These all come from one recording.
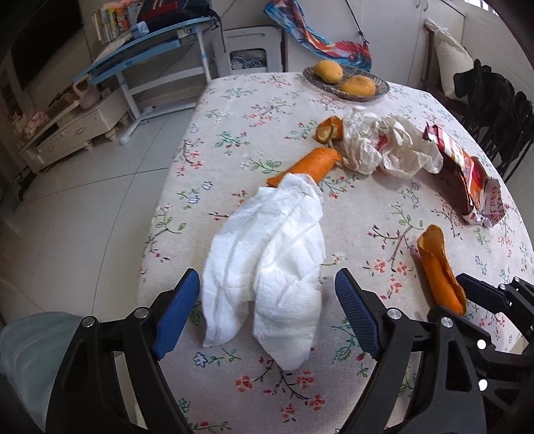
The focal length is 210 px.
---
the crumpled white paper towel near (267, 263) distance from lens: 11.5 cm.
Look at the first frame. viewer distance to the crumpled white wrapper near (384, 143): 15.9 cm.
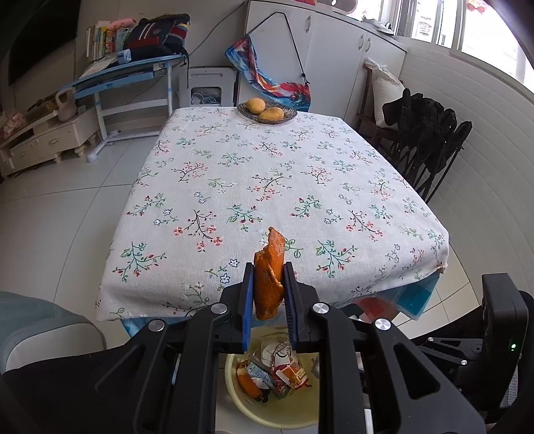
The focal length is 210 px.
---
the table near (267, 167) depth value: 31.3 cm.
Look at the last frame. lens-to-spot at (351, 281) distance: 19.8 cm.
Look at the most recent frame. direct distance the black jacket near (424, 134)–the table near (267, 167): 94.7 cm.
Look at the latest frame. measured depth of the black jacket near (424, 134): 73.1 cm.
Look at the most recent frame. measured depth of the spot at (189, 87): 102.2 cm.
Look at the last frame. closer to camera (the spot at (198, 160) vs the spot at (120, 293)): The spot at (120, 293).
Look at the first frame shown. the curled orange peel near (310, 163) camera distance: 15.2 cm.
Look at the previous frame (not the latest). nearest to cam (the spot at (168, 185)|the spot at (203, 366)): The spot at (203, 366).
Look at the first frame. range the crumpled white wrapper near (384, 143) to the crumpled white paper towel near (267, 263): 15.0 cm.
